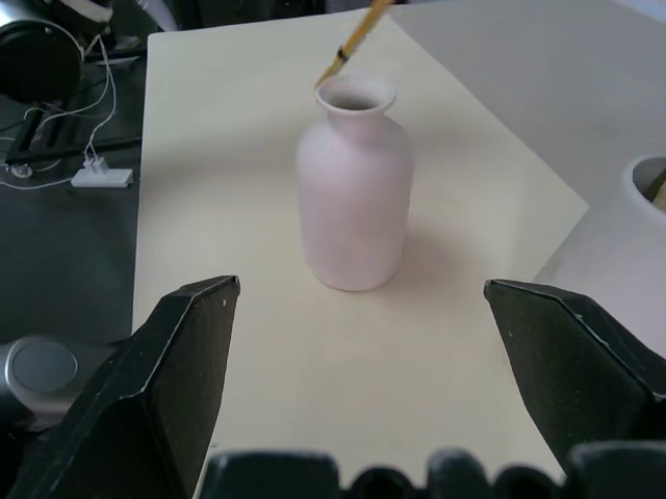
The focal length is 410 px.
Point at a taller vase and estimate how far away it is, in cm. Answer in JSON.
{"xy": [355, 158], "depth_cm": 23.2}
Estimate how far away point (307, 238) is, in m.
0.29
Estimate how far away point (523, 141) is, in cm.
44.2
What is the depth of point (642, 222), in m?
0.17
